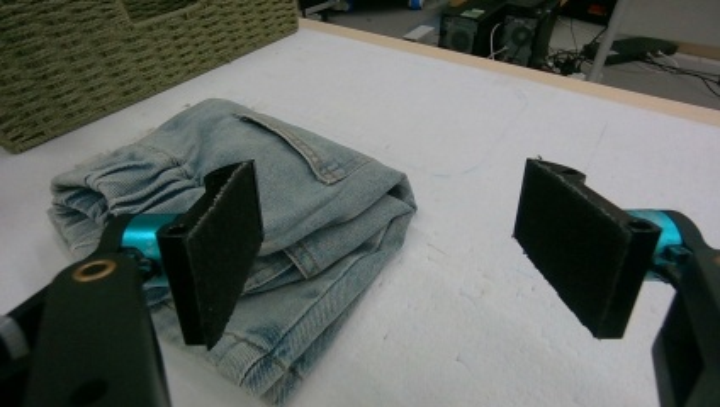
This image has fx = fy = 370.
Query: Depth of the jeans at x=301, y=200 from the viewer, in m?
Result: 0.211 metres
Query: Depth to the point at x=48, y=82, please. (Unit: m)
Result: 0.340 metres
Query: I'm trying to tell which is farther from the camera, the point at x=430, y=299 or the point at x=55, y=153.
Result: The point at x=55, y=153
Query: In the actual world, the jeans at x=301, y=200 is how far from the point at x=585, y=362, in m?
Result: 0.168 metres
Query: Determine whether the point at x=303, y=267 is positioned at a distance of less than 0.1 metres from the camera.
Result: Nope
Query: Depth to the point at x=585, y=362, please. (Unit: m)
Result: 0.181 metres
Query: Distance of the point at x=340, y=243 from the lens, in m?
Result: 0.212 metres
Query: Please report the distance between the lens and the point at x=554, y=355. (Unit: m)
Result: 0.184 metres
